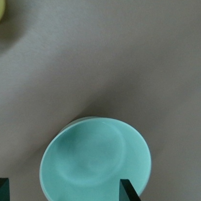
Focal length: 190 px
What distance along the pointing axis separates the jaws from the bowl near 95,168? 7.8 cm
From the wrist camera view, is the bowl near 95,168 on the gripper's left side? No
